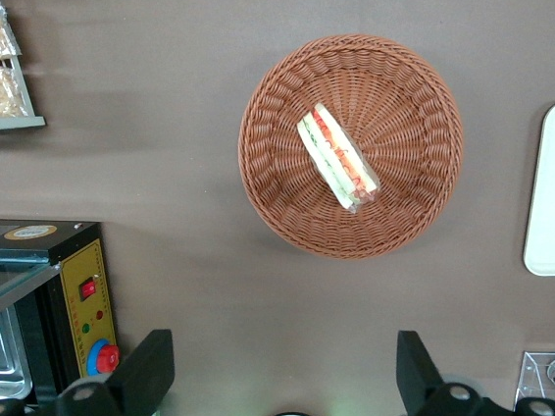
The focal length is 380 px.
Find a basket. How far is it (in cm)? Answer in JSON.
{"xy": [382, 91], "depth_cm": 51.1}
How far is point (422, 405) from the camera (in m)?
0.109
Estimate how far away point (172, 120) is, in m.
0.543
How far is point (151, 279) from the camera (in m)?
0.619
